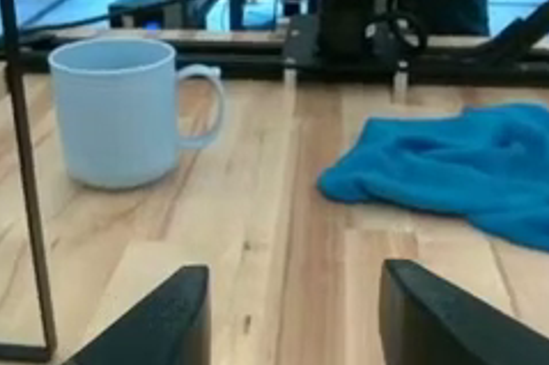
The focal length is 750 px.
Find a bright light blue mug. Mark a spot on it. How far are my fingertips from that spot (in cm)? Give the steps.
Where the fingertips would meet: pixel (292, 297), depth ~ 11.0 cm
Bright light blue mug: pixel (116, 92), depth ~ 48.6 cm
Forward = object depth - fingertip depth = 48.6 - 11.0 = 37.6 cm
Right of the fingertips ~ -8.0 cm
Down from the fingertips ~ -6.7 cm
Straight-line distance = sqrt(forward**2 + right**2 + down**2) = sqrt(37.6**2 + (-8.0)**2 + (-6.7)**2) = 39.0 cm
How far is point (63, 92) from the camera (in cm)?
49.5
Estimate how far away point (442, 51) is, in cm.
75.2
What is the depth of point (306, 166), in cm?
56.2
